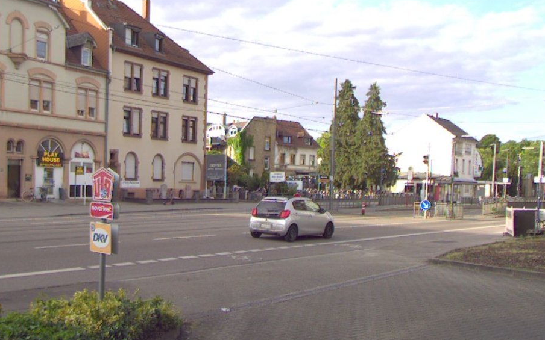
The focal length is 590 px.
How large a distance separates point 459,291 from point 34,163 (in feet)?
112

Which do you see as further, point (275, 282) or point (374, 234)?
point (374, 234)

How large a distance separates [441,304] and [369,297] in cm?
105

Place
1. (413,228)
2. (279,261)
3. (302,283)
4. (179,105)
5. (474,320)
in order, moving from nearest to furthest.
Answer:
1. (474,320)
2. (302,283)
3. (279,261)
4. (413,228)
5. (179,105)

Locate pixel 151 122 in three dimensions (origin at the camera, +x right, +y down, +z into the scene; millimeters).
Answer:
(-10686, -4030, 51141)

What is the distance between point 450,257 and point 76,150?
33048 mm

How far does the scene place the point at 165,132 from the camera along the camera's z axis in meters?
49.4

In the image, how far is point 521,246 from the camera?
49.5 ft

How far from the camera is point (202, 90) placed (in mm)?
53647

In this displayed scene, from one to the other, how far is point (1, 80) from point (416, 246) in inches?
1137

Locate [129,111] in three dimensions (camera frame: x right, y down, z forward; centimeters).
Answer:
(-1131, -447, 4594)

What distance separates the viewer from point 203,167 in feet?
175

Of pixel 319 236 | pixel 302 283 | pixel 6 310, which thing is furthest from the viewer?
pixel 319 236

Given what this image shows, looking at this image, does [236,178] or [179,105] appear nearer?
[179,105]

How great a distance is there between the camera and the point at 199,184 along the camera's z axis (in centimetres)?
5344

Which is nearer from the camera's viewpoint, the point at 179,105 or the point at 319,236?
the point at 319,236

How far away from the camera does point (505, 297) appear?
9.54 m

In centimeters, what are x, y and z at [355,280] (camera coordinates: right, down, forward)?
(147, 195, 1112)

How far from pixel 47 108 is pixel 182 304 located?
34.6m

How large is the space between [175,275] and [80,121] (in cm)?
3310

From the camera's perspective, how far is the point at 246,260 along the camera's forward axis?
541 inches

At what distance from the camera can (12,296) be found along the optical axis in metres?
8.07

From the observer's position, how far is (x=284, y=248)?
16.5 metres
